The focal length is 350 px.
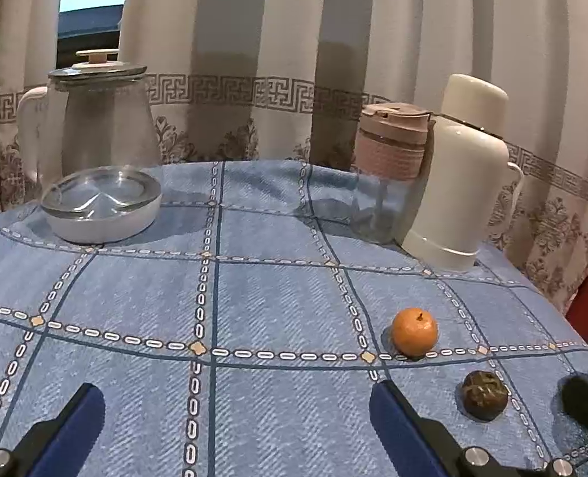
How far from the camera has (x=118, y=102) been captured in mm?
305

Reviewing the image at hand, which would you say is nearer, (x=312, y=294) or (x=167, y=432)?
(x=167, y=432)

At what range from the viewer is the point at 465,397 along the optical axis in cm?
21.8

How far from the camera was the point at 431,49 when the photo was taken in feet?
1.665

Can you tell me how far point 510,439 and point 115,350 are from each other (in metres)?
0.299

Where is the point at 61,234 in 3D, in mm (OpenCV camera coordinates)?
(-255, -12, 323)

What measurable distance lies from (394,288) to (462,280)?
0.392 feet

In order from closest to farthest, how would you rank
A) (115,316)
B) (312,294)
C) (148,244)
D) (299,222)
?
(115,316) < (312,294) < (148,244) < (299,222)

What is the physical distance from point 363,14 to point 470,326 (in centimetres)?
48.9

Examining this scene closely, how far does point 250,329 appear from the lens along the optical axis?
25.4 cm

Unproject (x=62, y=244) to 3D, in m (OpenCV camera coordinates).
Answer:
(-0.245, -0.001, 0.313)

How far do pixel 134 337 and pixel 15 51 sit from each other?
506 mm

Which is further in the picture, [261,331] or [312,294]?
[312,294]

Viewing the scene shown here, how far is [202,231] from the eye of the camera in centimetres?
38.6

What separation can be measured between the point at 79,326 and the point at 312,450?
185mm

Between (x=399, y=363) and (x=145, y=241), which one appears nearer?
(x=399, y=363)

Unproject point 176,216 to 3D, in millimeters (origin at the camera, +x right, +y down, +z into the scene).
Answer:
(-142, -29, 409)

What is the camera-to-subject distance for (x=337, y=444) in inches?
7.07

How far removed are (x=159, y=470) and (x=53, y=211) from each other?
0.303m

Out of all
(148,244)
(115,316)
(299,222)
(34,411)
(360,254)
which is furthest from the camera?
(299,222)

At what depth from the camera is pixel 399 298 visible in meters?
0.328

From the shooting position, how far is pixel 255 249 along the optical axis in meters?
0.366

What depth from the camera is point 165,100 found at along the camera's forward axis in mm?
493
